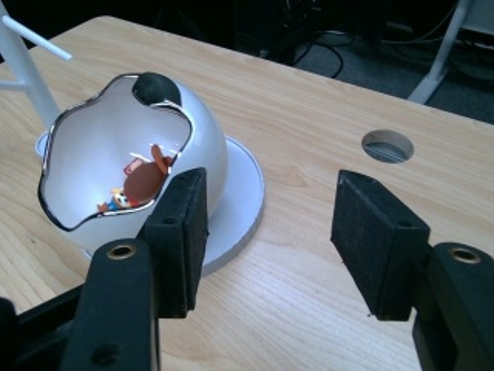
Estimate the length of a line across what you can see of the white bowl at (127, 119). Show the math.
True span ≈ 13.2 cm
Edges: (38, 187), (218, 127)
Apparent span = √((218 − 38)² + (187 − 127)²) = 190 px
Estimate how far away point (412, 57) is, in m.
1.599
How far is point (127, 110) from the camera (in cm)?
27.3
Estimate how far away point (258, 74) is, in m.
0.434
